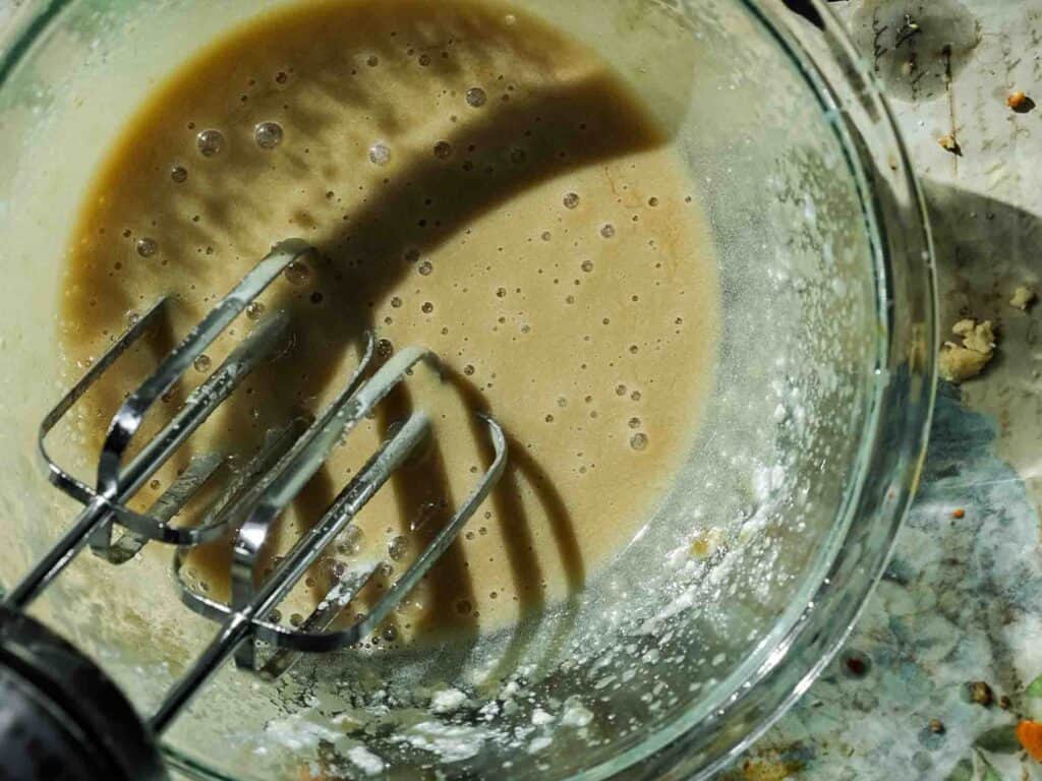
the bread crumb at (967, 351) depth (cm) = 49.5
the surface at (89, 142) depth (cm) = 50.0
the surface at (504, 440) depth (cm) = 50.5
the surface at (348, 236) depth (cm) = 50.5
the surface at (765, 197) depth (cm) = 48.5
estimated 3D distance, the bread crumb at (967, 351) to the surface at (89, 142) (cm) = 23.5
